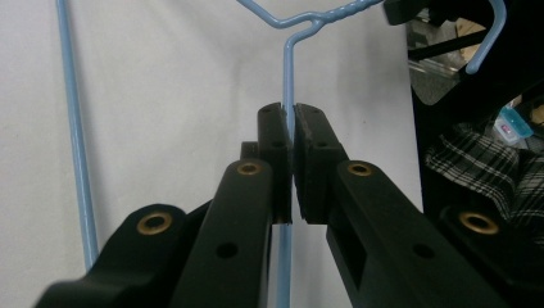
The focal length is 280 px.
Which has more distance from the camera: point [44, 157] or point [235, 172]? Point [44, 157].
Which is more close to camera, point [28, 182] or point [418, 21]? Point [28, 182].
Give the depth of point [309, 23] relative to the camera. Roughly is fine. Roughly 0.20 metres.
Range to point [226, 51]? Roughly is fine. Roughly 0.17 metres.
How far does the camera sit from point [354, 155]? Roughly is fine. Roughly 0.16 metres.
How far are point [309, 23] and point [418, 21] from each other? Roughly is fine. Roughly 1.74 metres.
